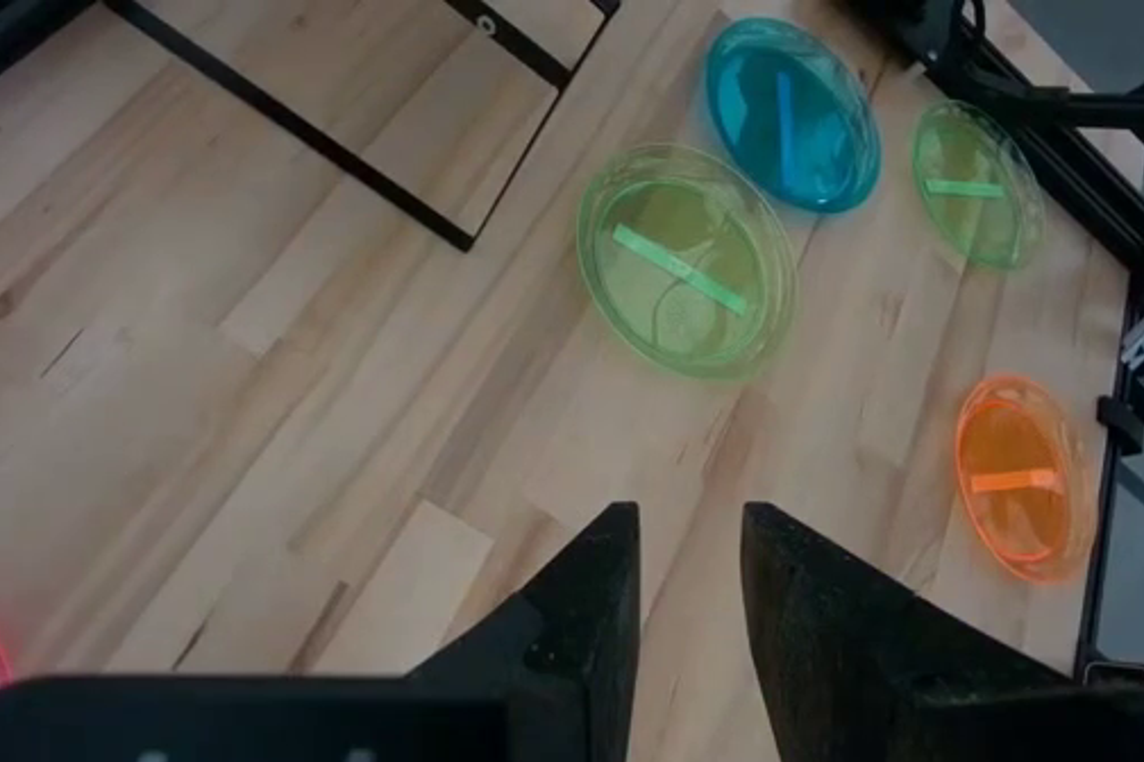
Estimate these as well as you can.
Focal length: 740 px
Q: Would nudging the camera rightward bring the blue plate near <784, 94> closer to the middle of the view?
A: Yes.
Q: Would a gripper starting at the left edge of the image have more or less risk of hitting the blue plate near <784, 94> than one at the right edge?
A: Less.
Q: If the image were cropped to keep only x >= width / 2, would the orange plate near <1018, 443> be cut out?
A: No.
